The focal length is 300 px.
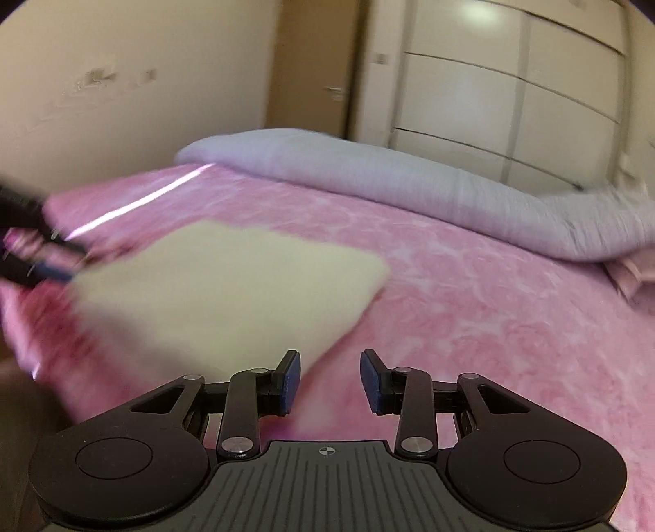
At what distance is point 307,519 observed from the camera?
38 mm

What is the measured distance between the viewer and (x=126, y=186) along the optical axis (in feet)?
2.26

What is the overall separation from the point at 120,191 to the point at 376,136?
185.4cm

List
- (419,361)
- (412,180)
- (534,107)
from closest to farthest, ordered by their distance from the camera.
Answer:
(419,361) < (412,180) < (534,107)

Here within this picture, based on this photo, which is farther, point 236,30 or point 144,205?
point 236,30

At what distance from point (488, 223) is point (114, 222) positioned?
861mm

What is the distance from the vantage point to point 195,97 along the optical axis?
1.56 m

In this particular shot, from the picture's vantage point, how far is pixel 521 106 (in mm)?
1466

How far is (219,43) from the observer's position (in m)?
1.47

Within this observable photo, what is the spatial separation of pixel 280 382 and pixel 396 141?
224.1cm

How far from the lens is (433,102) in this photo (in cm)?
174.8

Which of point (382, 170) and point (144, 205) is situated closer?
point (144, 205)

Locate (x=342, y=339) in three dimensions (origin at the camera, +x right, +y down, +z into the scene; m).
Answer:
(0.020, 0.049, 0.260)

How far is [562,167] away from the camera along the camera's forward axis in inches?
58.73

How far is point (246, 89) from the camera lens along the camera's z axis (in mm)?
1841

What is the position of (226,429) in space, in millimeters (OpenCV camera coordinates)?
(-22, 34, 62)

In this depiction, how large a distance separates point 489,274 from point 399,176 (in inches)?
17.57

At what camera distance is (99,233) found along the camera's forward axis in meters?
0.41

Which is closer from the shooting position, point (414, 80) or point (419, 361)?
point (419, 361)

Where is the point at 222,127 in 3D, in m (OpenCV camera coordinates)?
(-0.679, -1.097, 1.847)

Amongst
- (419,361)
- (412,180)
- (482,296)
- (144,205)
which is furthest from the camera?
(412,180)

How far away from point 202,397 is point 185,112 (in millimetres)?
2030

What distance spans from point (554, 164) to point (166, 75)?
260.8 centimetres
